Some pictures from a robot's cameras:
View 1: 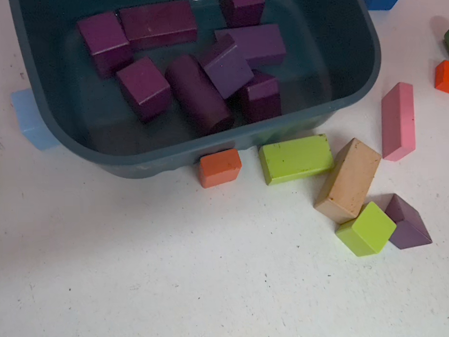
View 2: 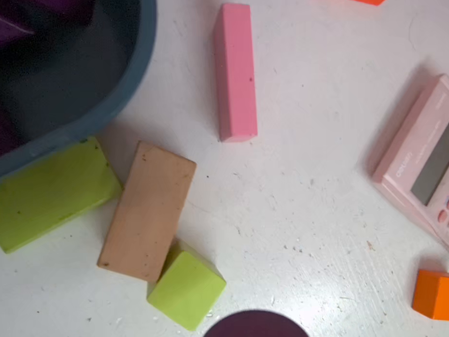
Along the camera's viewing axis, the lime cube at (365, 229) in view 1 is 25.5 cm out.
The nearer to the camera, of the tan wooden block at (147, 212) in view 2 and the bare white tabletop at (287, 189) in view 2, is the tan wooden block.
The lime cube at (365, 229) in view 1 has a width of 3.9 cm.
